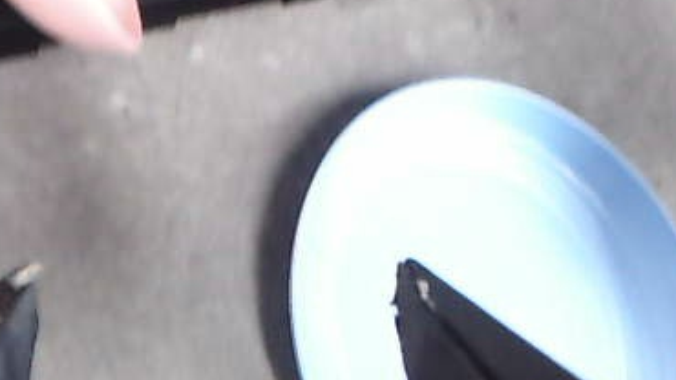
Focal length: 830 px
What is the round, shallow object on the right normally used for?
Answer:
It is normally used for holding or serving food.
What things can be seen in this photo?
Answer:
There is a pale blue plate on a grey surface, two dark gripper tips, and a pinkish rounded thing that looks like a fingertip at the top left.
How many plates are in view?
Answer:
One plate.
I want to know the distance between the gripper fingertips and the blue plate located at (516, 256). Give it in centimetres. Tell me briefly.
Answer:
28.3 centimetres away.
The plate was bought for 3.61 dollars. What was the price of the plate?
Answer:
The plate cost 3.61 dollars.
